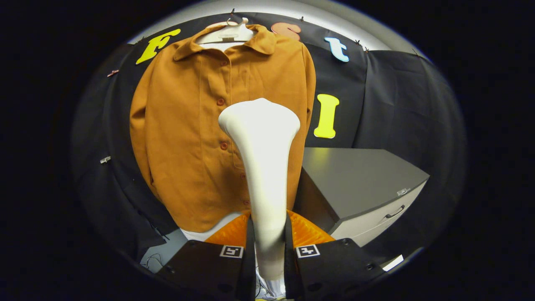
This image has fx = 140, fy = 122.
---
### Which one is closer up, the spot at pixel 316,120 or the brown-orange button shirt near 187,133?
the brown-orange button shirt near 187,133

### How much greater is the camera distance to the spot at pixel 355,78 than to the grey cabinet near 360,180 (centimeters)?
approximately 42.7 cm

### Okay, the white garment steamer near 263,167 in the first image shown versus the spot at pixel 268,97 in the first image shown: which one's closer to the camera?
the white garment steamer near 263,167 in the first image shown

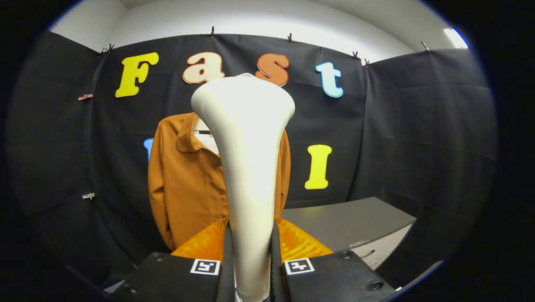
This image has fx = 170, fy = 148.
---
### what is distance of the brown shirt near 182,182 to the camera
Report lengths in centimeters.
approximately 43.3 cm

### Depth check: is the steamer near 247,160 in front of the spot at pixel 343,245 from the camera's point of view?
yes

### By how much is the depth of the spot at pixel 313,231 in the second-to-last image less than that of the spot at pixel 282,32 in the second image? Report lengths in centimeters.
79.4 cm

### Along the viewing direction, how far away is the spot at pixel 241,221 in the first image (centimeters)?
approximately 11.4 cm

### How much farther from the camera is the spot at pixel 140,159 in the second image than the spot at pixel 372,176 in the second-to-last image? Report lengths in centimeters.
44.2 cm

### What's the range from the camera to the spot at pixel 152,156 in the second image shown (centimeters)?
approximately 42.6 cm

